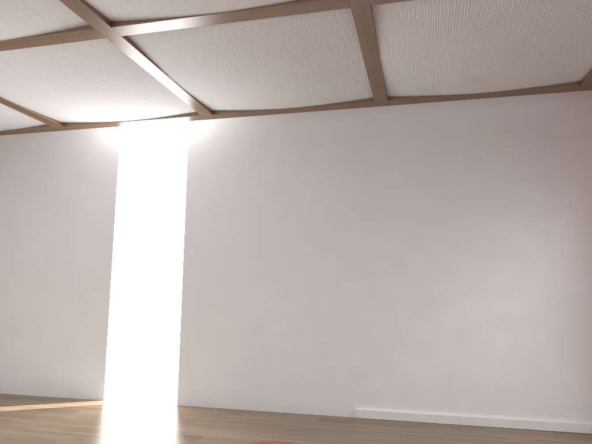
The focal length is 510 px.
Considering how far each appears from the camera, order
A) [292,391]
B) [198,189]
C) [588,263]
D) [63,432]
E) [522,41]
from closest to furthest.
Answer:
[522,41], [63,432], [588,263], [292,391], [198,189]

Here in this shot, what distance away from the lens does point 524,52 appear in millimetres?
2956

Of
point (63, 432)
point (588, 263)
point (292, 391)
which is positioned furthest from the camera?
point (292, 391)

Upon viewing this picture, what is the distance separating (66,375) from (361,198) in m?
3.05

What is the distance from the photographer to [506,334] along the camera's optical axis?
376 cm

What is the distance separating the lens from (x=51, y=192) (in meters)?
4.89

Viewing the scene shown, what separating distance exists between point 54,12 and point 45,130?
218 centimetres

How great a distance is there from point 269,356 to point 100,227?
1.97m

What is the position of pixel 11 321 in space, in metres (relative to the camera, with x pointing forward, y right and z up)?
(4.79, -2.66, -0.93)

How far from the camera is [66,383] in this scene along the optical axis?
457 cm

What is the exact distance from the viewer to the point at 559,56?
3.03 meters

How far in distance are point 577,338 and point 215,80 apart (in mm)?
3103

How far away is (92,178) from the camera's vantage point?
480 centimetres

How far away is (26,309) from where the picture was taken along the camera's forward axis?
478 centimetres

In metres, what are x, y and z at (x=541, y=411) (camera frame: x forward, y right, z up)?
(3.64, 1.74, -1.35)

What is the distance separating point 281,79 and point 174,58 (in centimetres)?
69

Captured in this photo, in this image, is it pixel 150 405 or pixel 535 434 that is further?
pixel 150 405

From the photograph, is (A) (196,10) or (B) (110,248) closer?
(A) (196,10)

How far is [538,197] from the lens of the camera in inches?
151

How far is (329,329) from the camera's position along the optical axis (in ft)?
13.4

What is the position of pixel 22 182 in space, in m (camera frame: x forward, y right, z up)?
(4.99, -2.66, 0.39)

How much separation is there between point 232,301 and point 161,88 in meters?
1.80

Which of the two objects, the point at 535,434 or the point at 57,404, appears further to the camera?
the point at 57,404
